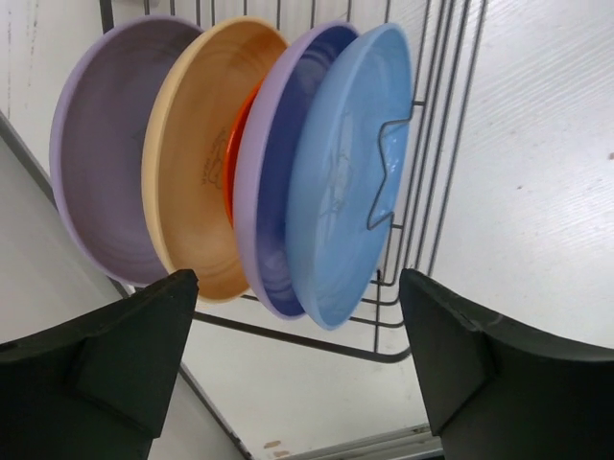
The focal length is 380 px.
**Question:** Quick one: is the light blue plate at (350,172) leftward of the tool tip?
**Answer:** Nope

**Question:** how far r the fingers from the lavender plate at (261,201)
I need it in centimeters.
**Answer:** Approx. 4.7 centimeters

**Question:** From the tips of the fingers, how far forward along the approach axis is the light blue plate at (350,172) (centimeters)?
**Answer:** Approx. 11.5 centimeters

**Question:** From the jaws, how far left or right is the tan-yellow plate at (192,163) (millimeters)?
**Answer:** Left by 67 millimeters

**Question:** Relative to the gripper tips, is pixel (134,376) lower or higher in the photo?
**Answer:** Lower

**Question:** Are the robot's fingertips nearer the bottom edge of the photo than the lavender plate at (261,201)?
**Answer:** Yep

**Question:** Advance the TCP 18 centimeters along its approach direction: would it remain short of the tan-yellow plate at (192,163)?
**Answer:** Nope

